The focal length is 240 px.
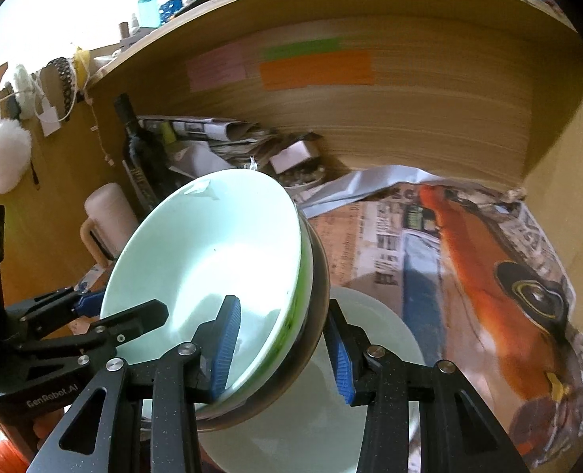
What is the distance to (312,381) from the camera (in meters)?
0.18

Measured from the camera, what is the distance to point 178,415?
46 millimetres

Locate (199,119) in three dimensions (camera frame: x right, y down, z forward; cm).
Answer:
(-15.1, -19.7, 35.5)

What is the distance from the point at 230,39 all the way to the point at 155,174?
1.003 feet

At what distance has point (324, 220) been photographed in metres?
0.39

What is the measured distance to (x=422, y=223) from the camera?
0.34 metres

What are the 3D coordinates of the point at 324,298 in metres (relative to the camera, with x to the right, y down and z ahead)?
(0.015, 0.027, 0.103)

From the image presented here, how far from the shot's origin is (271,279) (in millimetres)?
145

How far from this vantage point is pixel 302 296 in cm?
9.2

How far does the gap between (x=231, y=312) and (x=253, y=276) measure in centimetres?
4.8

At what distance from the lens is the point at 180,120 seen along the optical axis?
1.200 feet

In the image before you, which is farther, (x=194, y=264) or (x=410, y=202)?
(x=410, y=202)

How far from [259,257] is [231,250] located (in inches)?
1.01

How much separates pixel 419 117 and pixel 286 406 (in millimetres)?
454

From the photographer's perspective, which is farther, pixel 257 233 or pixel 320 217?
pixel 320 217

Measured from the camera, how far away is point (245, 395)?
77mm

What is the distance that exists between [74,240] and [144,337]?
1.168ft

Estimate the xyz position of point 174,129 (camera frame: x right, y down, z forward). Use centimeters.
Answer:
(-20.9, -19.8, 37.6)

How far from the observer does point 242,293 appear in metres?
0.15

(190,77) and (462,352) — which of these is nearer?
(462,352)

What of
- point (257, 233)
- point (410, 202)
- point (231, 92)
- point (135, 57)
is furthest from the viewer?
point (231, 92)

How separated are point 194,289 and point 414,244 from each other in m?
0.29

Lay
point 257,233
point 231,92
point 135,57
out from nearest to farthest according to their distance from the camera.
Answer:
point 257,233
point 135,57
point 231,92
